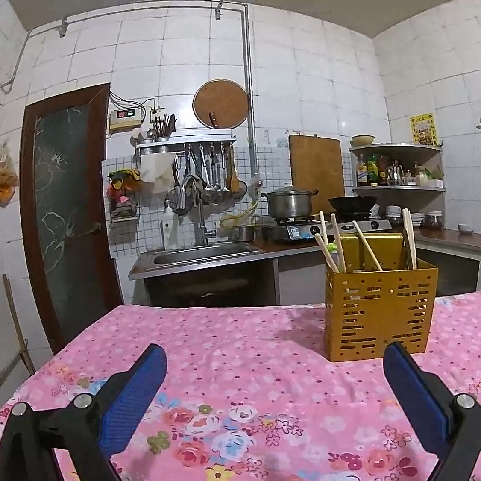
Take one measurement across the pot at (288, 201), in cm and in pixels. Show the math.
True size ≈ 17.2 cm
Opposite edges: (289, 186), (291, 218)
Size in the image = √((291 - 289)² + (218 - 186)²) = 32 px
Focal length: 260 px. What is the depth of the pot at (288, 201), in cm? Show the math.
Depth = focal length · true size / size in the image = 260 · 17.2 / 32 = 139.8 cm
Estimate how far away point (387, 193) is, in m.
1.962
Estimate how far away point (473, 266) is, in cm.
107.0
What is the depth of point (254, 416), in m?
0.255
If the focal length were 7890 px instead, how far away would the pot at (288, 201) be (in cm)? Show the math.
Depth = focal length · true size / size in the image = 7890 · 17.2 / 32 = 4240.9 cm
